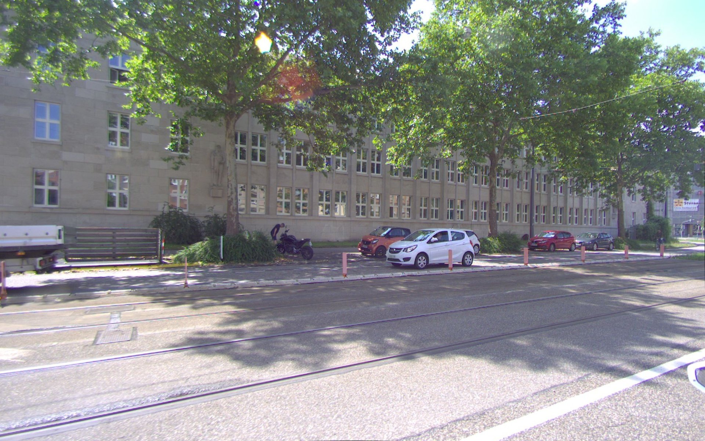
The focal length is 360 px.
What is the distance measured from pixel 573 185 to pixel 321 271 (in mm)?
37116

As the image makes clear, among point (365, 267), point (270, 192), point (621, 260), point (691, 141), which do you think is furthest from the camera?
point (691, 141)

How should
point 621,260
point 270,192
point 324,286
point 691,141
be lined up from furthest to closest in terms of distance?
point 691,141 → point 270,192 → point 621,260 → point 324,286

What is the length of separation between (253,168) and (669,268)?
2298 centimetres

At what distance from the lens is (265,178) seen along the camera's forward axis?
25914mm

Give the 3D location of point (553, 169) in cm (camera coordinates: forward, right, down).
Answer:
(3874, 2123, -549)

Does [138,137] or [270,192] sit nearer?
[138,137]

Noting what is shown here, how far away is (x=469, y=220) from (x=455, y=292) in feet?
95.2

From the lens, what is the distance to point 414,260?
13.0 meters

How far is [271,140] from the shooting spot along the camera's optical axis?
1016 inches

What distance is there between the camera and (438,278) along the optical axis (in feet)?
34.4

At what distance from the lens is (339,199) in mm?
29064

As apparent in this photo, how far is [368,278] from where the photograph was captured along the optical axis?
10110mm

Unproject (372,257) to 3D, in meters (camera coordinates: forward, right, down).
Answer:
(17.34, 0.83, 1.59)

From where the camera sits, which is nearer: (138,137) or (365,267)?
(365,267)

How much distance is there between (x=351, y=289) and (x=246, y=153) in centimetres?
1929

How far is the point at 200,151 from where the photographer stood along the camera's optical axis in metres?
23.5

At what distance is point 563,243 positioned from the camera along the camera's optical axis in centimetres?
2620

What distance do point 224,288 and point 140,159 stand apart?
17.5 meters

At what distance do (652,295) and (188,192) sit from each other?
23.2 meters

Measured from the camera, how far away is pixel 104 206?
20934mm

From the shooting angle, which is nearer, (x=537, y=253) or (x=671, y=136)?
(x=537, y=253)

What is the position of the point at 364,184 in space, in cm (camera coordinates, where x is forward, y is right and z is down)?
(3004, 73, -308)
